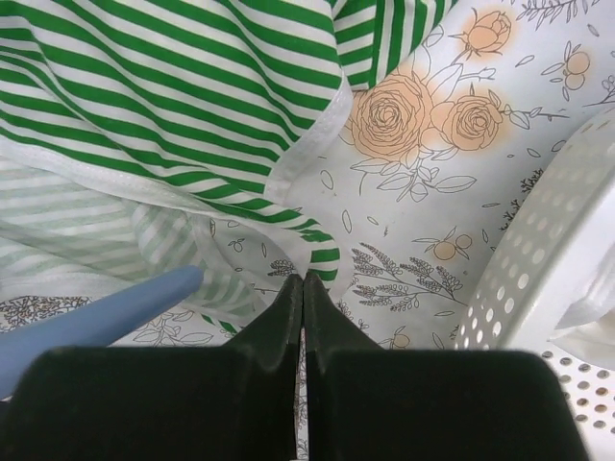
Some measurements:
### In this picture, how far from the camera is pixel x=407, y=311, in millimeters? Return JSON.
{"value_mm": 217}

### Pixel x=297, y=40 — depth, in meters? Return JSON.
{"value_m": 0.140}

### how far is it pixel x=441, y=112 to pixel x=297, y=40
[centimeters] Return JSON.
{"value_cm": 8.3}

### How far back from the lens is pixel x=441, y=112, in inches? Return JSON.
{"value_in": 7.2}

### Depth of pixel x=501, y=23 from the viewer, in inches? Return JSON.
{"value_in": 6.7}

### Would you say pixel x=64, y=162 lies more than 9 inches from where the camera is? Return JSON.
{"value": false}

